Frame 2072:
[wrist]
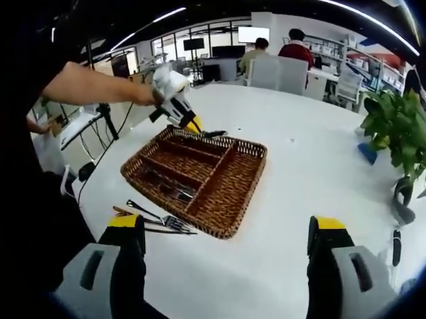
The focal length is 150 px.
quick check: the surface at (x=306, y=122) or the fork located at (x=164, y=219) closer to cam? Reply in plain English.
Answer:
From the camera's viewpoint, the closer of the surface at (x=306, y=122) and the fork located at (x=164, y=219) is the fork located at (x=164, y=219).
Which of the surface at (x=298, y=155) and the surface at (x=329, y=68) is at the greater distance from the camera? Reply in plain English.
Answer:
Of the surface at (x=298, y=155) and the surface at (x=329, y=68), the more distant from the viewpoint is the surface at (x=329, y=68).
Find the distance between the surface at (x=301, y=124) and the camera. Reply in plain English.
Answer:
The scene depth at the surface at (x=301, y=124) is 0.592 meters.
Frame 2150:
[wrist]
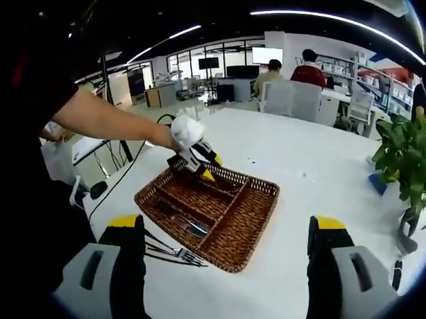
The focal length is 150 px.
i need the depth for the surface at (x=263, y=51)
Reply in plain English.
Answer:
The scene depth at the surface at (x=263, y=51) is 2.144 meters.
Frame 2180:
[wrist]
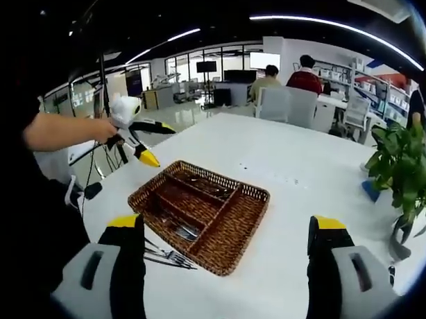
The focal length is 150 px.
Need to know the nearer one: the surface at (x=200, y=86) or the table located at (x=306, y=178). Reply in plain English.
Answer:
Looking at the surface at (x=200, y=86) and the table located at (x=306, y=178), the camera sits closer to the table located at (x=306, y=178).
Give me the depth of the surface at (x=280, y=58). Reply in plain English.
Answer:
The estimated depth of the surface at (x=280, y=58) from the camera is 2.161 meters.
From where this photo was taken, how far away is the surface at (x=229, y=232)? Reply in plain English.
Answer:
Seen from the camera, the surface at (x=229, y=232) lies at a depth of 0.338 meters.
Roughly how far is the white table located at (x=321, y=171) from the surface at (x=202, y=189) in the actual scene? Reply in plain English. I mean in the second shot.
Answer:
The direct distance between the white table located at (x=321, y=171) and the surface at (x=202, y=189) works out to 0.468 meters.
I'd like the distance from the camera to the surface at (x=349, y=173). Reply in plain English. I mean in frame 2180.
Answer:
Measured from the camera, the surface at (x=349, y=173) is 0.463 meters away.
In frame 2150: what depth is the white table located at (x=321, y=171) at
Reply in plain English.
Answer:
From where the picture was taken, the white table located at (x=321, y=171) is about 0.469 meters away.
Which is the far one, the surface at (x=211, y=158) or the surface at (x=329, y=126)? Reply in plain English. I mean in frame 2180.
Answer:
Of the surface at (x=211, y=158) and the surface at (x=329, y=126), the camera is farther from the surface at (x=329, y=126).
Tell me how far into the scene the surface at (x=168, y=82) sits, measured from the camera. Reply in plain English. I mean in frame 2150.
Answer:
The depth of the surface at (x=168, y=82) is 4.979 meters.
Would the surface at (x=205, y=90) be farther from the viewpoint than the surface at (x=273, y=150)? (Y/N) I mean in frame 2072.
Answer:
Y.
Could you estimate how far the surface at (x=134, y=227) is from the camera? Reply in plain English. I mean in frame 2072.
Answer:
The picture puts the surface at (x=134, y=227) at a depth of 0.087 meters.
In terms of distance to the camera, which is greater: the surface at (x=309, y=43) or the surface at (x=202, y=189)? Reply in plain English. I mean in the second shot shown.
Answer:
Measured from the camera, the farther of the surface at (x=309, y=43) and the surface at (x=202, y=189) is the surface at (x=309, y=43).
